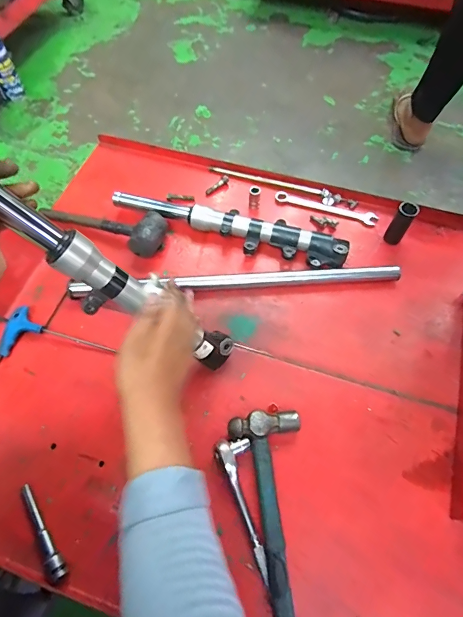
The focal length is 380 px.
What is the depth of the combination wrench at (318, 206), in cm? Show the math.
Opposite edges: (275, 195), (377, 221)
True size across the line of sight ~ 20.2 cm
Size in the image = sqrt((377 - 275)**2 + (221 - 195)**2) = 105 px
Distance = focal length * true size / size in the image = 380 * 20.2 / 105 = 73.1 cm
